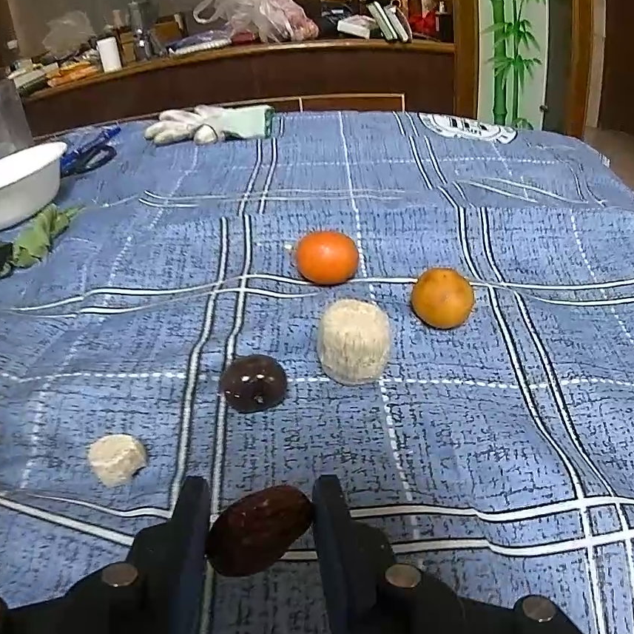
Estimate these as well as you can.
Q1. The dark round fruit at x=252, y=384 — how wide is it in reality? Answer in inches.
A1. The dark round fruit at x=252, y=384: about 1.1 in.

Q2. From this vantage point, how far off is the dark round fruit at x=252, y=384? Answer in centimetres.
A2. It's roughly 19.1 cm from the lens.

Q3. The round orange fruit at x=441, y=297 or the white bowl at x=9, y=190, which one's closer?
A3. The closer one is the round orange fruit.

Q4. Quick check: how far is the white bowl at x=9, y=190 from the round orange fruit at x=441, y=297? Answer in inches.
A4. They're about 15.0 in apart.

